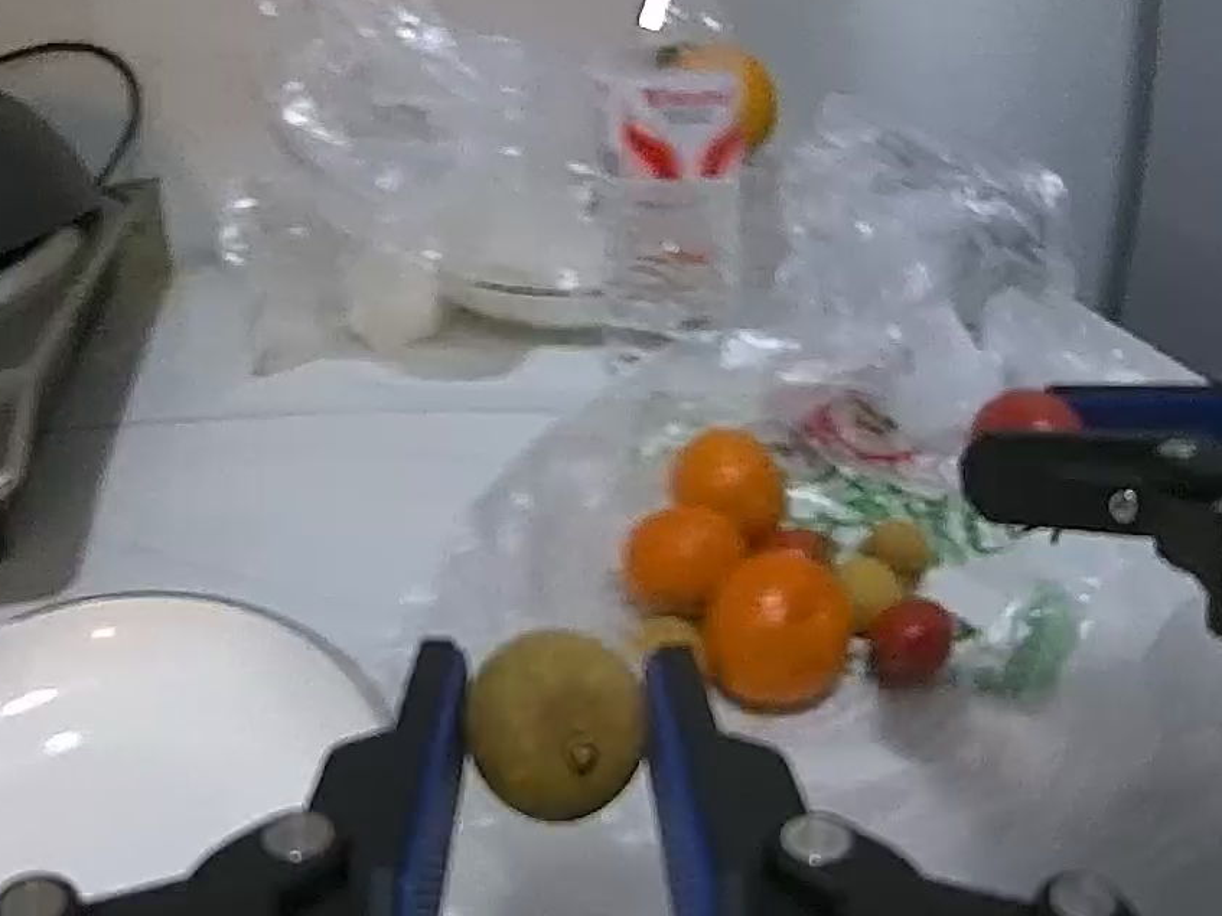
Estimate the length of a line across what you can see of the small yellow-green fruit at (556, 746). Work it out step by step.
True size: about 2.6 cm
Opposite edges: (556, 629), (556, 824)
Apparent size = 824 - 629 = 195 px
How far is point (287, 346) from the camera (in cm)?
47.8
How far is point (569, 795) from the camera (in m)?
0.105
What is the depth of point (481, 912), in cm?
19.1
